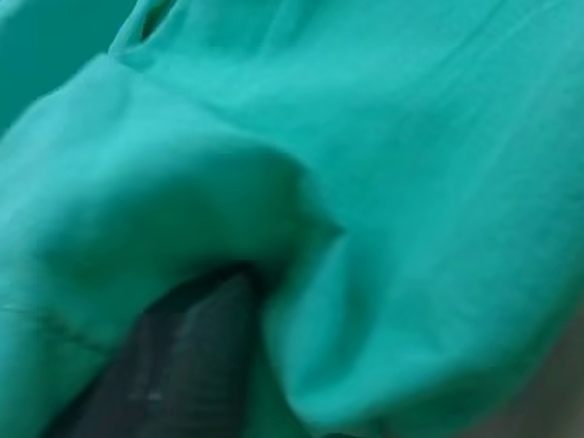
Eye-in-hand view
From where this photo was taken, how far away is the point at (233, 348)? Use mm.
86 mm.
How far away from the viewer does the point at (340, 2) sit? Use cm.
11.5 cm.
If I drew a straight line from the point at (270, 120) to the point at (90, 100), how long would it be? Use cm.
2.5 cm.
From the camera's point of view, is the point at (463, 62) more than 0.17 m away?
No.
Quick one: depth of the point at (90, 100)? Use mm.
95 mm.
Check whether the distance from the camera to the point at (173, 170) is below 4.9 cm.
No.
